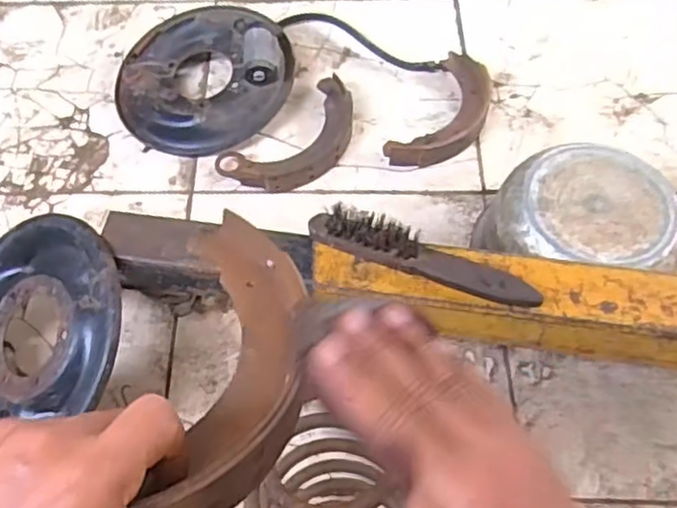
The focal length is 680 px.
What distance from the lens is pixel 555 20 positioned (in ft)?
3.647

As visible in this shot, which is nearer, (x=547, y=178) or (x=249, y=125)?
(x=547, y=178)

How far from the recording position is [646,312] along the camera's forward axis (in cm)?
67.7

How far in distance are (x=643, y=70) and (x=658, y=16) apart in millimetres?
123

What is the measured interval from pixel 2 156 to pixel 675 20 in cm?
105.0

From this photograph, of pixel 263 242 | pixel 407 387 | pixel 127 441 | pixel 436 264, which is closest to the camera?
pixel 127 441

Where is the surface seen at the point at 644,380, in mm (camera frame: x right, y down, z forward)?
(354, 149, 828)

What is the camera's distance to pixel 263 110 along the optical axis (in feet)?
3.180

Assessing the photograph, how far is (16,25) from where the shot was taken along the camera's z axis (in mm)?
1097

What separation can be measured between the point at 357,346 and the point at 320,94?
2.534 feet

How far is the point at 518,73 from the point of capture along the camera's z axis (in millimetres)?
1053

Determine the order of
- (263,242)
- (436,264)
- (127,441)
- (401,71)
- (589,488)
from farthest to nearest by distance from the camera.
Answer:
(401,71) > (589,488) > (436,264) > (263,242) > (127,441)

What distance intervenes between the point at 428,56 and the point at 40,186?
616 millimetres

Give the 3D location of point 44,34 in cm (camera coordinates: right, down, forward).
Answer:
(-48.7, -36.3, 108.3)

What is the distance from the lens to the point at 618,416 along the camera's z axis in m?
0.795

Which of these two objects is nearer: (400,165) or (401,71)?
(400,165)

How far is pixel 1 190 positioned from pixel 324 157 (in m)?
0.467

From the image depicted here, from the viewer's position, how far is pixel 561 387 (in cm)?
80.3

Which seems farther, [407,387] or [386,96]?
[386,96]

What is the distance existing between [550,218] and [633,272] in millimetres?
113

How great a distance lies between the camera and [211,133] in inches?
37.58

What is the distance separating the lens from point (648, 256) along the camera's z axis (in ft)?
2.467

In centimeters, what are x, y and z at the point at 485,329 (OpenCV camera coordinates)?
(14.4, 7.6, 68.9)
